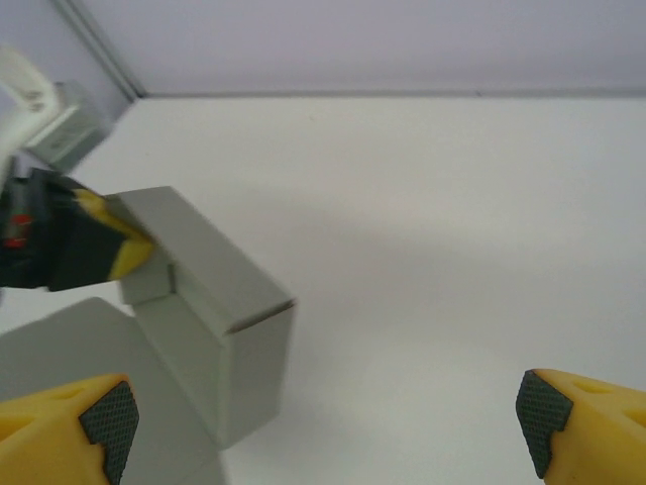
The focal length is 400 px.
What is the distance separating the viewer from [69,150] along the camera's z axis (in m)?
0.20

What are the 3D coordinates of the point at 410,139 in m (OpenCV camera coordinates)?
(0.113, -0.135, 0.523)

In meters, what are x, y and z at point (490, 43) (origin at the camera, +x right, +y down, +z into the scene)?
(0.205, -0.247, 0.487)

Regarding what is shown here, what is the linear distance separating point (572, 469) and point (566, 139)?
1.542 feet

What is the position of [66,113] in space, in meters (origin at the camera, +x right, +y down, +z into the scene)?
(-0.124, -0.062, 0.187)

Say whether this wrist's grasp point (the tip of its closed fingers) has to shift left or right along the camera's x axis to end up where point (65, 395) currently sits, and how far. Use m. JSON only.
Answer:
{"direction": "left", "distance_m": 0.054}

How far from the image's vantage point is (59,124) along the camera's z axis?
0.19 meters

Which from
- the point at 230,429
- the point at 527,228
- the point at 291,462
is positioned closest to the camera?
the point at 230,429

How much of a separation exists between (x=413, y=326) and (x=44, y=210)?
0.30 m

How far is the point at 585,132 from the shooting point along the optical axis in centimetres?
45.1

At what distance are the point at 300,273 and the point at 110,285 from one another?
0.26 metres

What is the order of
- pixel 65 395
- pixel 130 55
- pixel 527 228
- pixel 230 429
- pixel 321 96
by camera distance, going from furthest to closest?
pixel 130 55 → pixel 321 96 → pixel 527 228 → pixel 230 429 → pixel 65 395

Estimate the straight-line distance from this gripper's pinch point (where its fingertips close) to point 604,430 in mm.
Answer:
54

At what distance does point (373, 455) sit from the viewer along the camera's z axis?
31.9cm

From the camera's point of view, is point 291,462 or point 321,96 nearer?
point 291,462

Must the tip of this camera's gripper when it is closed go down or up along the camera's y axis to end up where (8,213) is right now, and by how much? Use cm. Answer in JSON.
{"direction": "up", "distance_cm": 5.0}

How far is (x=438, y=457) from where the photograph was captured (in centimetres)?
30.6

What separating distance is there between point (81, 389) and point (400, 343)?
12.46 inches

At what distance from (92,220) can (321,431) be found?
0.813ft

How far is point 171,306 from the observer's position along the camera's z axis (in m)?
0.30

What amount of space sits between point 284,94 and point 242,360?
1.873 feet

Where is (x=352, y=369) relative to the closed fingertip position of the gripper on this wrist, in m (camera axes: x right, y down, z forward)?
(0.025, 0.082, 0.271)

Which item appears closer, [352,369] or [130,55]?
[352,369]

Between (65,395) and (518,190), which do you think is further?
(518,190)

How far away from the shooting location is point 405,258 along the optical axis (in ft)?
1.38

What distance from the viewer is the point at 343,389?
1.169 feet

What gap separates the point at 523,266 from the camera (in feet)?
1.24
